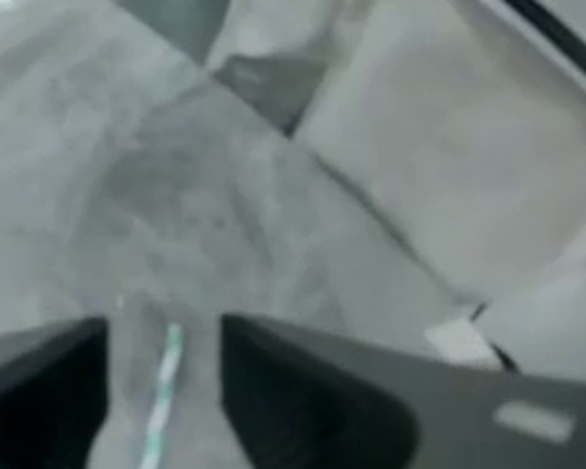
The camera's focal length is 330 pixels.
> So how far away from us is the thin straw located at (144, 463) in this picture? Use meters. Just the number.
0.138
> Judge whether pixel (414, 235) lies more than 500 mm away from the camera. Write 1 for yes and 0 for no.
0
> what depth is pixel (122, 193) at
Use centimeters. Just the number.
17.8
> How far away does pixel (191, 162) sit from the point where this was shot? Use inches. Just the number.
8.0
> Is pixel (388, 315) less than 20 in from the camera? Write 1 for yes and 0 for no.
1
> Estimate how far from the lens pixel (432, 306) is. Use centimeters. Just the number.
23.6
